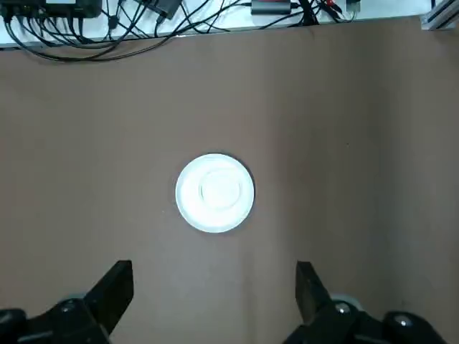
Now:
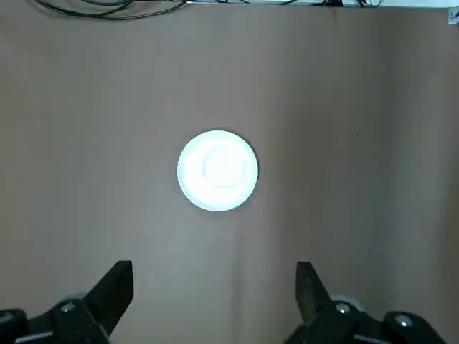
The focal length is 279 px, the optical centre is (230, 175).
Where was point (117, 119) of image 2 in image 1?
[115, 152]
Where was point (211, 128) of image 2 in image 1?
[204, 153]
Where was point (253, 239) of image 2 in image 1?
[256, 257]
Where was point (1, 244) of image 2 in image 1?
[12, 284]
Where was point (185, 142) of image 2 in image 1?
[180, 168]
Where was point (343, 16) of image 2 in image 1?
[321, 34]
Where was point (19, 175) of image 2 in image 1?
[25, 215]
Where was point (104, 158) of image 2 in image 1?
[105, 191]
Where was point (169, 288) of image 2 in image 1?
[178, 314]
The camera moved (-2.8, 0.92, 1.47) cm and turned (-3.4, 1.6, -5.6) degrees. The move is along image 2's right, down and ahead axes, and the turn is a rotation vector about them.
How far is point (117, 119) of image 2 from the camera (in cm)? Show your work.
In image 1: (115, 152)
Lens distortion: small
With the camera's turn undone = (115, 152) rotated by (3.4, -1.6, 5.6) degrees = (109, 123)
Parallax in x = 109 - 117 = -8 px, too small to triangulate
Estimated depth: about 65.7 cm
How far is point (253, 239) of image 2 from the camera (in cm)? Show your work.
In image 1: (256, 257)
Lens distortion: small
With the camera's turn undone = (256, 257) rotated by (3.4, -1.6, 5.6) degrees = (241, 241)
Parallax in x = 241 - 253 = -12 px
Pixels from centre = 241 - 230 = 11 px
Depth = (focal length * move right - pixels from centre * move ahead) / parallax = (279 * (-2.8) - 11 * 1.47) / (-12) = (-781.2 - 16.17) / (-12) = -797.37 / (-12) = 66.4 cm
